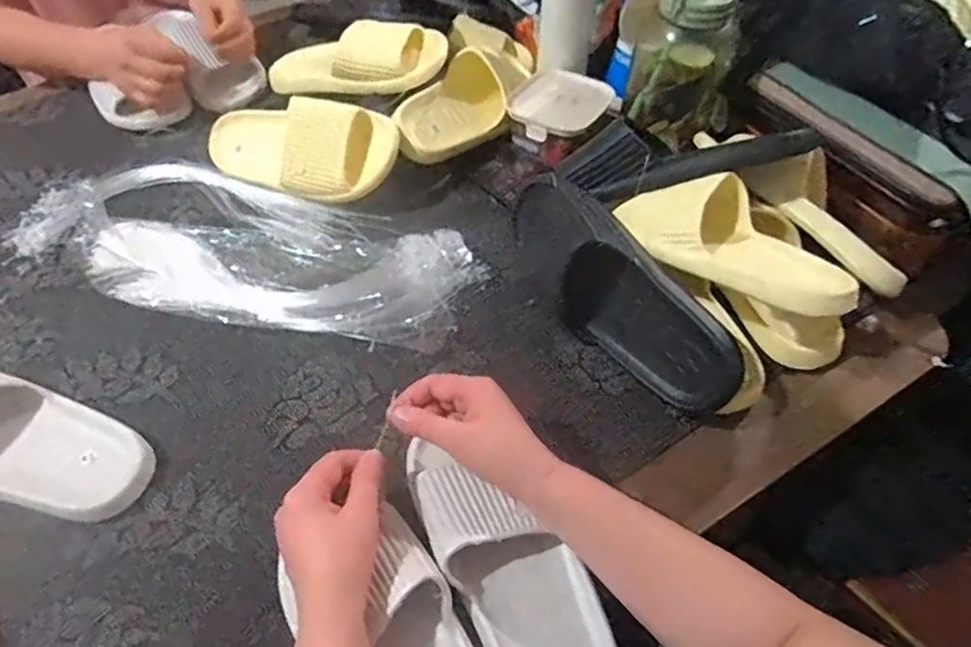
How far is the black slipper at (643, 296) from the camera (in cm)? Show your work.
Edge pixels: (518, 199), (724, 408)
Real span parallel to the image plane ≈ 27.8 cm
Span in pixels = √((724 - 518)² + (408 - 199)²) = 293 px
Focal length ≈ 630 px
Distance = focal length × real span / span in pixels = 630 × 27.8 / 293 = 59.8 cm
